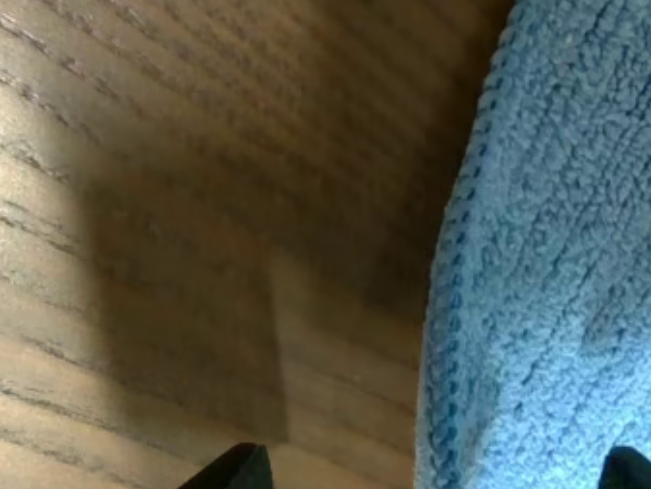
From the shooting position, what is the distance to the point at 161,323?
0.09 meters

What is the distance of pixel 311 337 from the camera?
0.320 ft

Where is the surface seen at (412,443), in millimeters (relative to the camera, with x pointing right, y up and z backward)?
(16, -36, -111)

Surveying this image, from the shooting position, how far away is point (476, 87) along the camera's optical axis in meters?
0.09

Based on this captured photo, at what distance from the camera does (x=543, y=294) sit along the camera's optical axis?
0.322ft

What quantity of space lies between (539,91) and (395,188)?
2.4 centimetres

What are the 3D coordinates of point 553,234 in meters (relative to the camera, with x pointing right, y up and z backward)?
(0.035, 0.002, -0.094)

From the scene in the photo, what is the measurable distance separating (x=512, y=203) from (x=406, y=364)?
1.28 inches

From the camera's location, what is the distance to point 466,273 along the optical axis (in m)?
0.09

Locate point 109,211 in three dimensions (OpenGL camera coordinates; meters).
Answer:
(-0.026, 0.004, -0.084)

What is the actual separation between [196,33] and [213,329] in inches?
1.59

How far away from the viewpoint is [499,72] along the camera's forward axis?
0.08 meters

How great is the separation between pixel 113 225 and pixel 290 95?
2.8cm

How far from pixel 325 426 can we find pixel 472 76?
6.0 centimetres

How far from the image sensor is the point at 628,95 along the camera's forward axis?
8.6 cm

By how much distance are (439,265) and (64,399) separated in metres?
0.06

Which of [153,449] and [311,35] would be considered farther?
[153,449]

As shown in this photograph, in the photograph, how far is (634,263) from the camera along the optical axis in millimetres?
99

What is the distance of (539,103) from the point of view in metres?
0.09

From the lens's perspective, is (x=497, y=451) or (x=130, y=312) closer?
(x=130, y=312)
